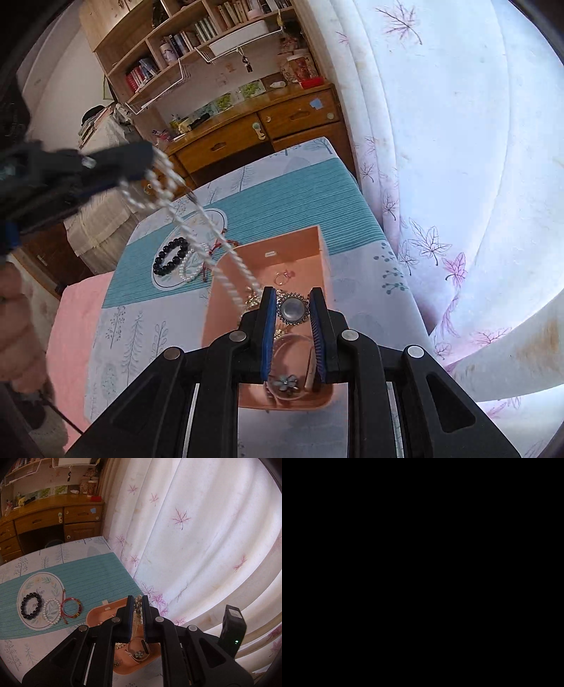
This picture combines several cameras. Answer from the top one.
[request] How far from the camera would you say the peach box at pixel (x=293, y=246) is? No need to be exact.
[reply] 10 inches.
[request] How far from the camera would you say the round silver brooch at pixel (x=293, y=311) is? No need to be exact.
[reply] 5 inches.
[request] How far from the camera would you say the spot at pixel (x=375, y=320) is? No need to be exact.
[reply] 7 inches.
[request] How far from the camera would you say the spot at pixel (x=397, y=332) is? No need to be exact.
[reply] 7 inches.
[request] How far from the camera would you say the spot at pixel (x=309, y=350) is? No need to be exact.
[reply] 7 inches.
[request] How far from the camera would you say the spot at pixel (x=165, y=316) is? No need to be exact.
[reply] 11 inches.
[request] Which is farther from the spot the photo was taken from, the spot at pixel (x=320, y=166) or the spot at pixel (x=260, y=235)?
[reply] The spot at pixel (x=320, y=166).
